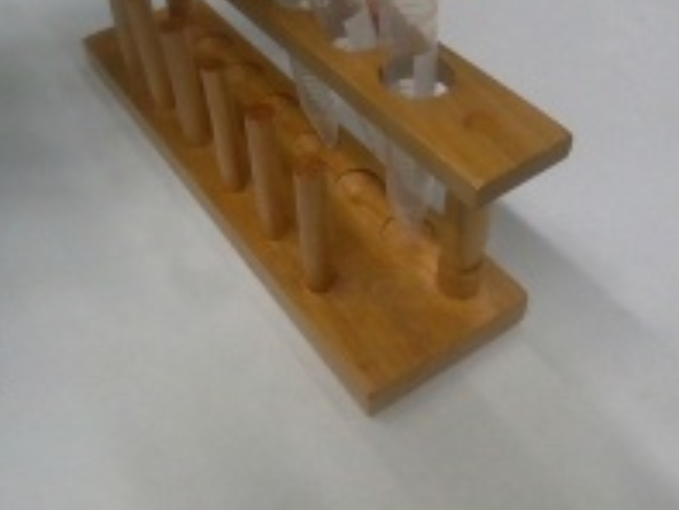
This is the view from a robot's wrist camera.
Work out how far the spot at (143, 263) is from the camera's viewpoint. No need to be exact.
29 cm

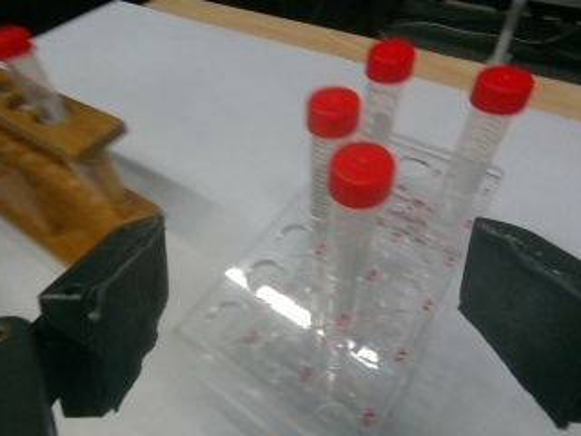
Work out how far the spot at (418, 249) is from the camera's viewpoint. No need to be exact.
17 cm

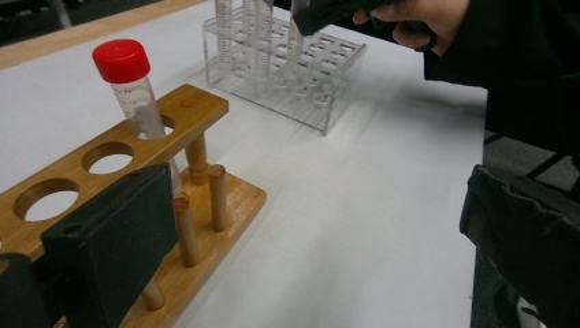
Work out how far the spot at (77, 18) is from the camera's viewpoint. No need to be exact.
178 cm

